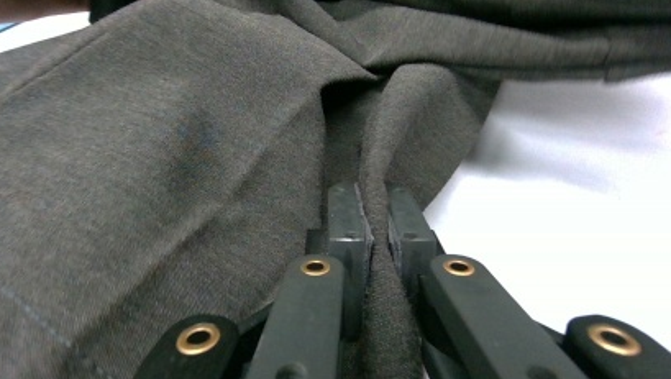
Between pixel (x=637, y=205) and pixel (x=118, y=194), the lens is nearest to pixel (x=118, y=194).
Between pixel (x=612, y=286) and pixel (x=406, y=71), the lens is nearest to pixel (x=612, y=286).
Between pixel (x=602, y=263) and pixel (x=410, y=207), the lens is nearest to pixel (x=410, y=207).
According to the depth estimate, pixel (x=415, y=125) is 0.14m from the camera.
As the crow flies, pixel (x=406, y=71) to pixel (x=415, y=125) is 0.03m.
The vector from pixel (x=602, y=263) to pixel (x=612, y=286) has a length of 0.01m.
